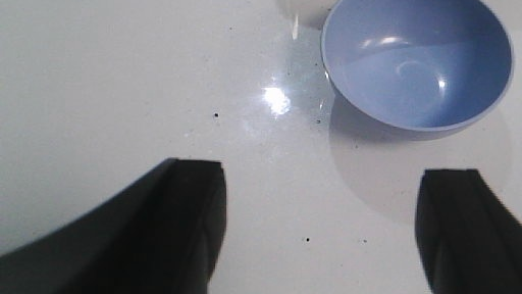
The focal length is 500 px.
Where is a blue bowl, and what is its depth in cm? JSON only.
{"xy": [418, 54], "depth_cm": 40.4}
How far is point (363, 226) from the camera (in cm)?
33.8
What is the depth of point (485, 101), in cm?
34.0
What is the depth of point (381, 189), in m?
0.352
